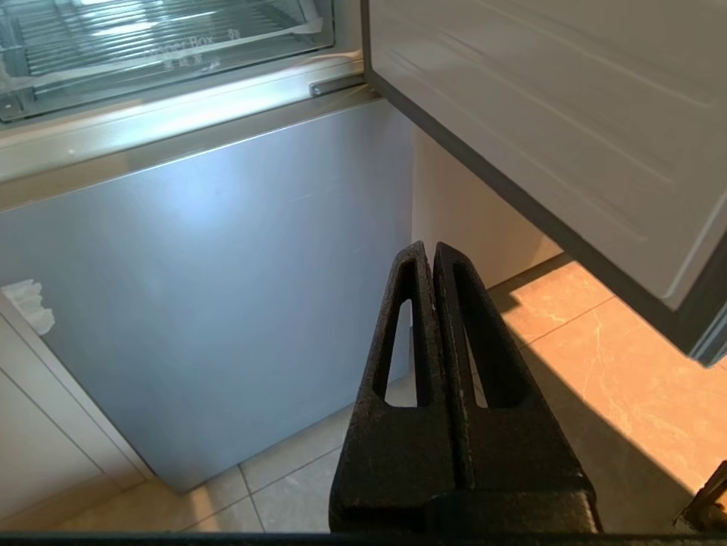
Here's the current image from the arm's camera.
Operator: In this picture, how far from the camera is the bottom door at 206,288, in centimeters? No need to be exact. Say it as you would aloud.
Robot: Seventy-seven centimetres.
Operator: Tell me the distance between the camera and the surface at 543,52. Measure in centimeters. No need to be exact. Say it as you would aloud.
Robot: Thirty-nine centimetres.
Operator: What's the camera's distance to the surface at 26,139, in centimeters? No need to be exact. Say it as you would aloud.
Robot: Sixty centimetres.
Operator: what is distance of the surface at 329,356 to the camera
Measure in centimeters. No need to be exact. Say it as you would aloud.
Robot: One hundred four centimetres.
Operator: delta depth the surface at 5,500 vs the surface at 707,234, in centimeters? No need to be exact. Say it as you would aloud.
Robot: Sixty-three centimetres.
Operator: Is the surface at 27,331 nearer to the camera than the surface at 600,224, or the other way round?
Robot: The surface at 600,224.
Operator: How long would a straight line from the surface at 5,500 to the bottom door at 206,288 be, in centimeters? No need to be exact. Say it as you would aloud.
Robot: Sixty-two centimetres.
